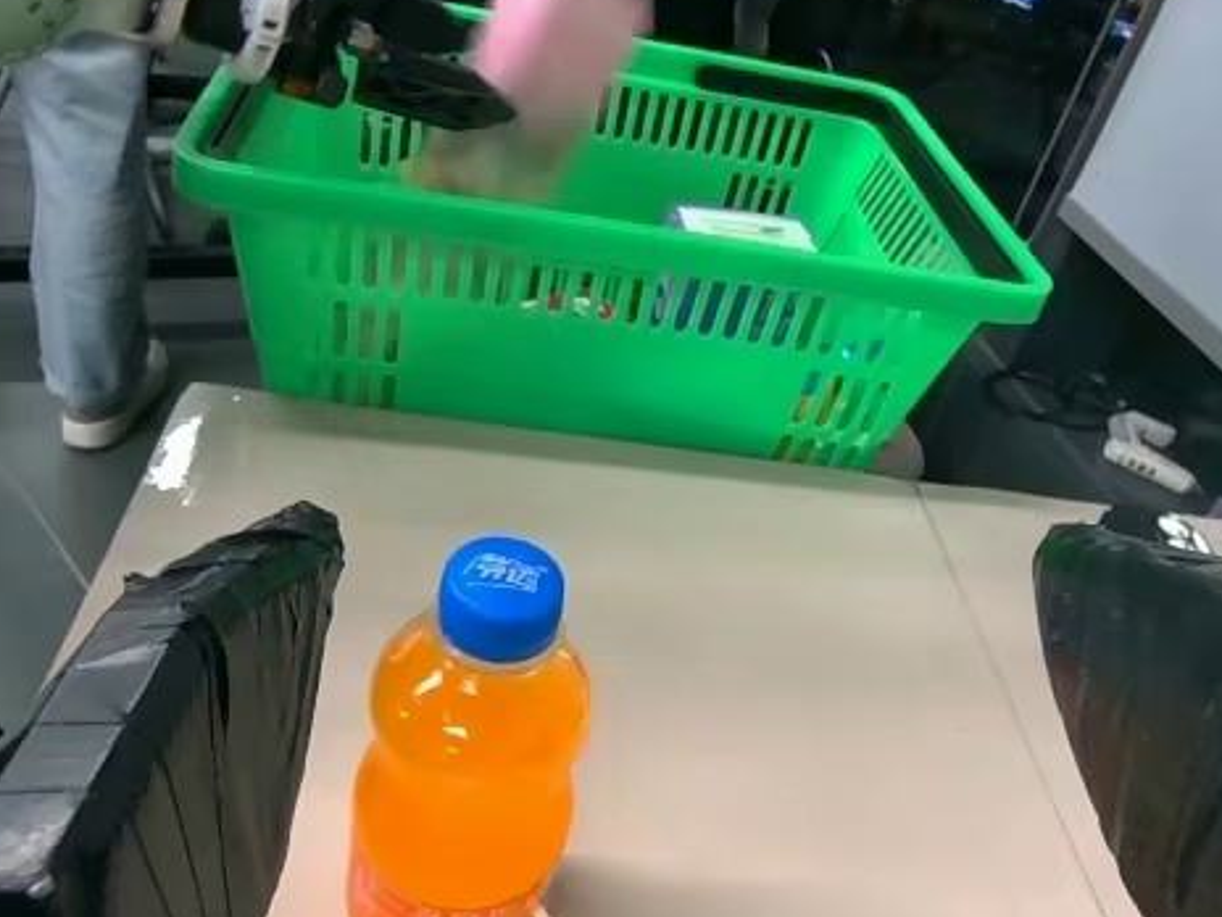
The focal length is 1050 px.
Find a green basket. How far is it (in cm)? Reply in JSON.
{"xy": [585, 320], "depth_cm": 51.1}
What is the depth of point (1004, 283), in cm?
49.7
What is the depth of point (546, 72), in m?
0.475
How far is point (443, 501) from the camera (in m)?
0.485
